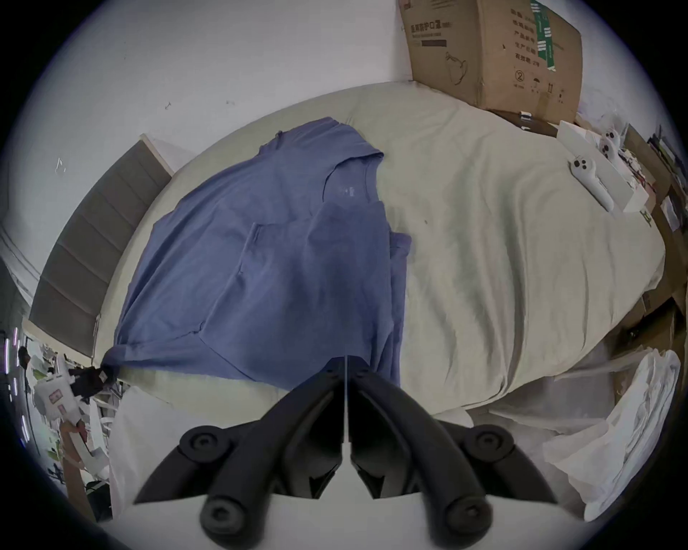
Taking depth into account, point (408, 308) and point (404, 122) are 41.3 cm apart.
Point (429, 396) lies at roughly 12.8 cm from the camera.
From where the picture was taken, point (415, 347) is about 14.8 cm away.
